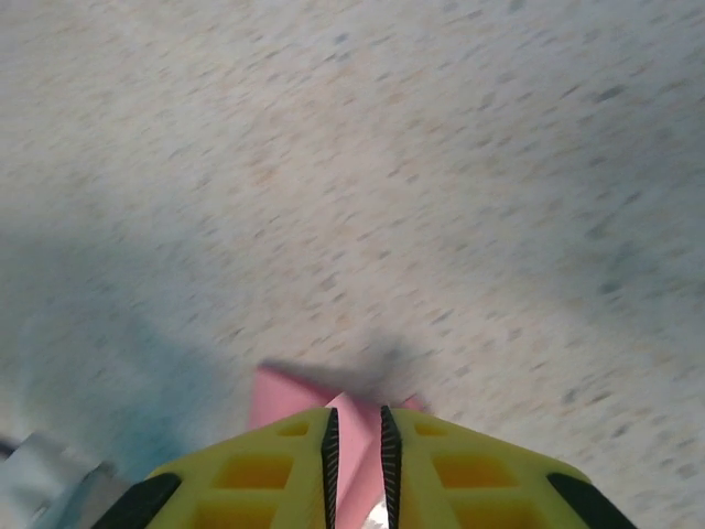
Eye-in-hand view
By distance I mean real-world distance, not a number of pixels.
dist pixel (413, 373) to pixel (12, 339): 31 cm
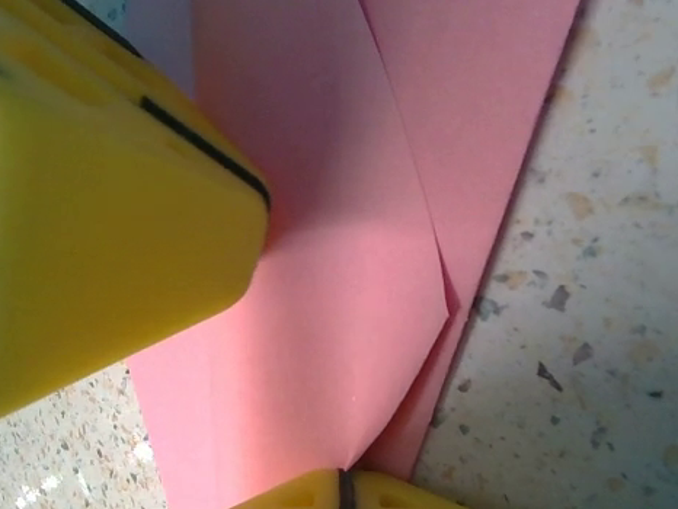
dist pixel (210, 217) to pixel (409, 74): 4 cm
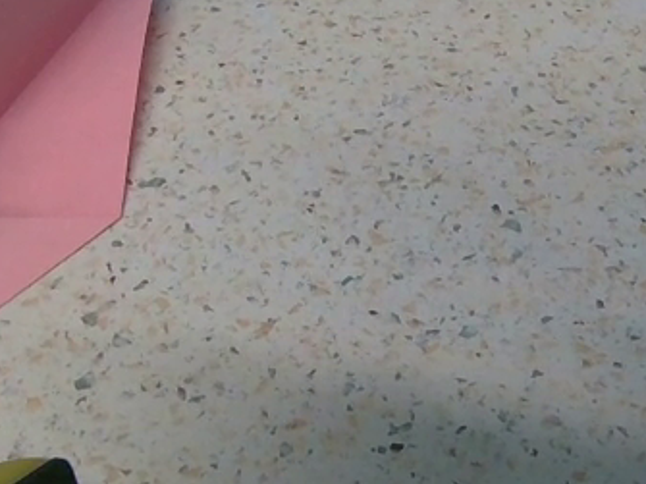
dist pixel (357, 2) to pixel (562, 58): 7 cm
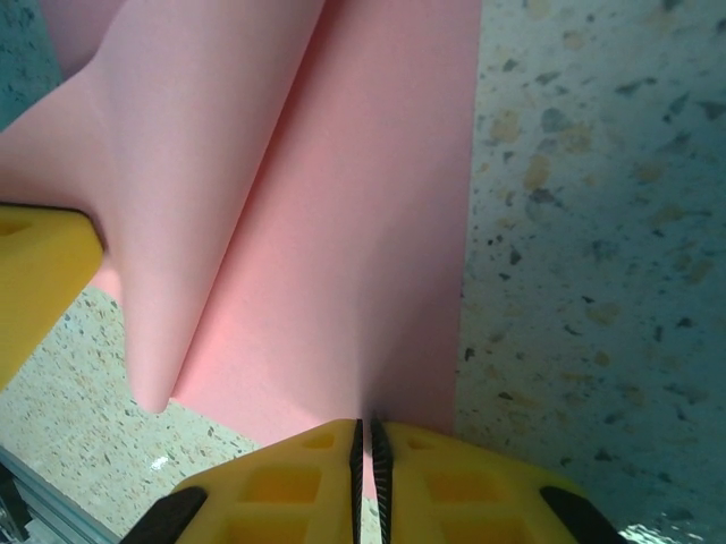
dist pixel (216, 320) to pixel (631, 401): 9 cm
